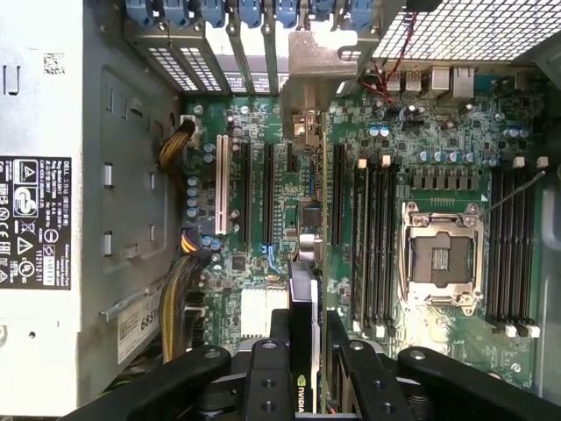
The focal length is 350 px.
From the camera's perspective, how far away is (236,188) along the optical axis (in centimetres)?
30.8

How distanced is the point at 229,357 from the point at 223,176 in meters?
0.21

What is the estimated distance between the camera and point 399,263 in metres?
0.31

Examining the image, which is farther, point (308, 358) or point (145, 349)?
point (145, 349)

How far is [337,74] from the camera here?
12.6 centimetres

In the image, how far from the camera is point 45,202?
16.6 cm

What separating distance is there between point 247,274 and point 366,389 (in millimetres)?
233

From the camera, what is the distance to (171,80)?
26.9 cm

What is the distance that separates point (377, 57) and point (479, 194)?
15.3 cm

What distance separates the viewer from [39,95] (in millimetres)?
163

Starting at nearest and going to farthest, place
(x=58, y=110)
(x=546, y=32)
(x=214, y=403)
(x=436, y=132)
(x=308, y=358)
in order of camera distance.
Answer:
1. (x=214, y=403)
2. (x=308, y=358)
3. (x=58, y=110)
4. (x=546, y=32)
5. (x=436, y=132)

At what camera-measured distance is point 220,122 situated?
307 mm

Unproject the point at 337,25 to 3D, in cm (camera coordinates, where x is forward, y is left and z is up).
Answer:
(19.6, -3.2, 10.7)

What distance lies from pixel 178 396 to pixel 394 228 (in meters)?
0.26

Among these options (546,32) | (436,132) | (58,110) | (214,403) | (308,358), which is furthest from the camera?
(436,132)

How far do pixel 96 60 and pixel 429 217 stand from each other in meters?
0.27

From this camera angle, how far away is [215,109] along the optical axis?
1.004 ft

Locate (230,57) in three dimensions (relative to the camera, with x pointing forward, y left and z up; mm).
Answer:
(228, 33, 104)

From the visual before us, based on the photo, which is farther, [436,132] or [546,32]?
[436,132]

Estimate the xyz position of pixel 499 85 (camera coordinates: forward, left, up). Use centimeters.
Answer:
(30.3, -19.3, 11.4)

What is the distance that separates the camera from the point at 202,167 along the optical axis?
30.6 cm

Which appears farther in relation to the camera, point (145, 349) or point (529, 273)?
point (529, 273)
